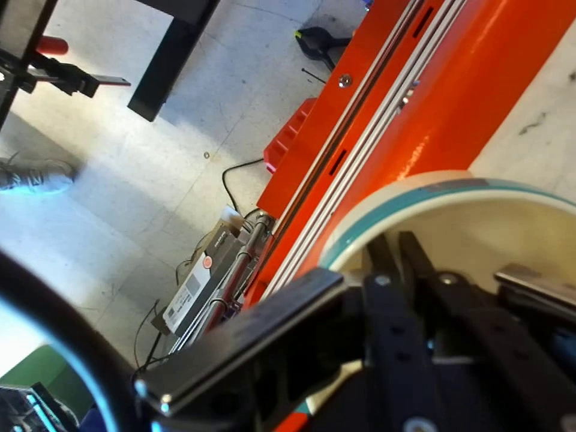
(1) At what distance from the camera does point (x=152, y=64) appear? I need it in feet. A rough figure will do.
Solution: 4
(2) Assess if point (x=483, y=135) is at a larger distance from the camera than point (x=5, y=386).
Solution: No
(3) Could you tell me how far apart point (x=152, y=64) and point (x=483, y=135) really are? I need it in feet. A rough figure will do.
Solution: 4
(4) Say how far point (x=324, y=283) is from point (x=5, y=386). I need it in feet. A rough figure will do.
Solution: 5
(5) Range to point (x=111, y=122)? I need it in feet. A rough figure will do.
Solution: 4
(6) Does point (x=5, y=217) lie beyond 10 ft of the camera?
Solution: No
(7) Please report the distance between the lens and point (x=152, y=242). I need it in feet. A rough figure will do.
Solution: 5
